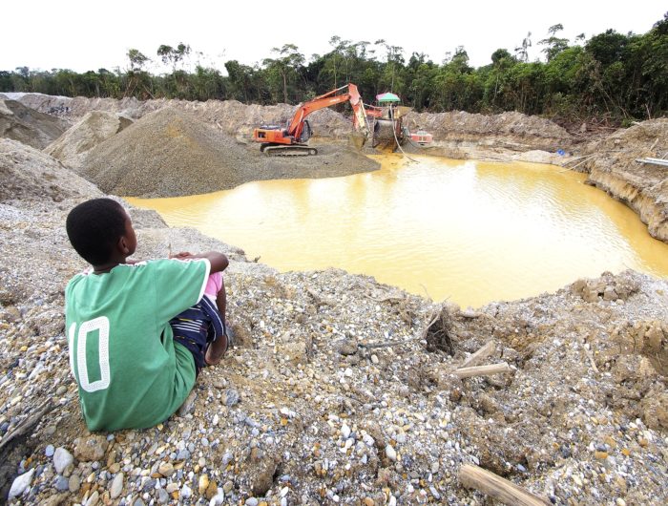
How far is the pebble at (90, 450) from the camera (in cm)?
147.8
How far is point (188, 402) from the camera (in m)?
1.724
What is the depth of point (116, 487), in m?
1.403
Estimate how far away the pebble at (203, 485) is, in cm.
145.3
